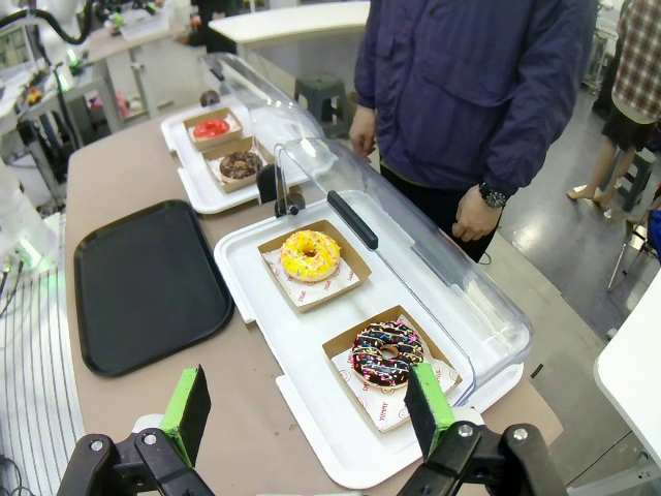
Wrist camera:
I want to know how far the sprinkled chocolate donut located at (387, 354) is from the camera. A rough figure will do. Write numbers in words.
Forty-six centimetres.

From the black tray located at (146, 282), how far is the sprinkled chocolate donut located at (387, 354)? A rough figure will do. Write numbers in words.
Forty-two centimetres.

Depth of the spot at pixel (468, 110) from the viewer? A rough figure will do. Write numbers in words.
Fifty-eight centimetres.

The spot at pixel (225, 112) or the spot at pixel (497, 95), farther from camera?
The spot at pixel (225, 112).

How far does the camera sit from the spot at pixel (177, 47)? A rough figure will do. Write numbers in words.
Two hundred ninety-two centimetres.

Check whether the distance from the camera to the black tray located at (146, 282) exceeds 100 centimetres. (Y/N)
N.

